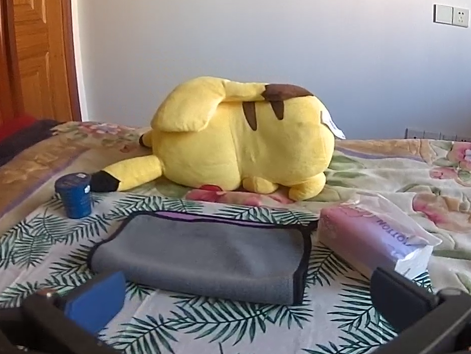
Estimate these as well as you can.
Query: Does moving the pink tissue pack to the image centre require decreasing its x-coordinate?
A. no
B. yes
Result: B. yes
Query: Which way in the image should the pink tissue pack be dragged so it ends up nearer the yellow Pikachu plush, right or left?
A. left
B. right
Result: A. left
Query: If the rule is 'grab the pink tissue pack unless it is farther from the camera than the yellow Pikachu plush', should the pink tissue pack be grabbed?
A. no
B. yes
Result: B. yes
